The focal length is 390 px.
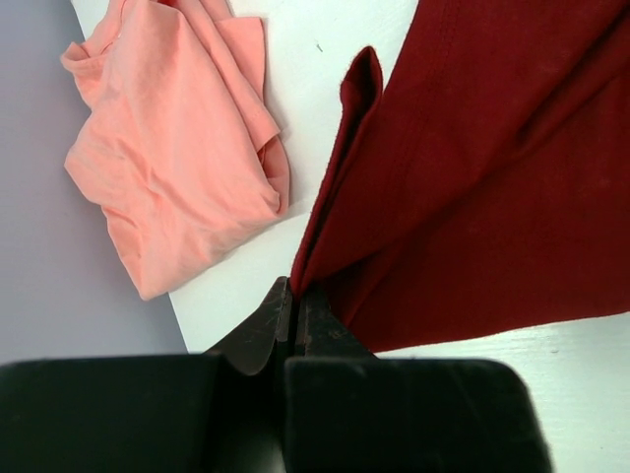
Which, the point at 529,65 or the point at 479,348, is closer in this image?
the point at 529,65

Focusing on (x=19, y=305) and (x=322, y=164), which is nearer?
(x=322, y=164)

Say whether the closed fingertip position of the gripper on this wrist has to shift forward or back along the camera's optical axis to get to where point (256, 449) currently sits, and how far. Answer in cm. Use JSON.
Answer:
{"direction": "back", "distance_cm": 9.0}

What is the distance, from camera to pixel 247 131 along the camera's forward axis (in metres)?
0.267

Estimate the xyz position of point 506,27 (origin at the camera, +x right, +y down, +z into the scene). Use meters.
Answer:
(0.084, -0.095, 0.169)

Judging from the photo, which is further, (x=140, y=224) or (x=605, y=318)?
(x=140, y=224)

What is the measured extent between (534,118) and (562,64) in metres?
0.023

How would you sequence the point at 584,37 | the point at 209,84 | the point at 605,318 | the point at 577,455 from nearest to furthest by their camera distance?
the point at 584,37, the point at 605,318, the point at 577,455, the point at 209,84

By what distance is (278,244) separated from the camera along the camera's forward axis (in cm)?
30.9

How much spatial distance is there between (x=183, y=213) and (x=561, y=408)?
11.23 inches

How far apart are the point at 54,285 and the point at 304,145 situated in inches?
11.53

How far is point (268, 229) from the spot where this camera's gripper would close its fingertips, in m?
0.168

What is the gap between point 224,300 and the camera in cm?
36.7

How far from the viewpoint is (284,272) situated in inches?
12.23

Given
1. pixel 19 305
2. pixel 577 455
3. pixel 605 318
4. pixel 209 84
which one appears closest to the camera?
pixel 605 318

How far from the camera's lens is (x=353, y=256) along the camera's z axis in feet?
0.524

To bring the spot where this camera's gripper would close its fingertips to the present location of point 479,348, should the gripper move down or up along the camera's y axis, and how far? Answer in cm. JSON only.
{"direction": "down", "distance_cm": 4.6}

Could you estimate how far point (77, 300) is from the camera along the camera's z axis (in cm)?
38.9

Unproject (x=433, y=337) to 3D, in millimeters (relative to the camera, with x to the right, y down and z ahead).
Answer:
(62, 51, 206)

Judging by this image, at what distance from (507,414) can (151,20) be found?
0.314 m

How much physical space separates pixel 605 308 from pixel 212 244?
0.855ft

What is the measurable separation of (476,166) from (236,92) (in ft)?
0.571

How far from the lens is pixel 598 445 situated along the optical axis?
0.649 ft

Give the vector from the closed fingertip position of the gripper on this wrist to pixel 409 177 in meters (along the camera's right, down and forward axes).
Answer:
(0.048, -0.046, 0.027)

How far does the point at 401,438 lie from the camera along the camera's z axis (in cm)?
2.9

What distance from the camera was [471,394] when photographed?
0.031 metres

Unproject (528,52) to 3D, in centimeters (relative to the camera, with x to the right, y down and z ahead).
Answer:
(9.2, -8.3, 16.6)
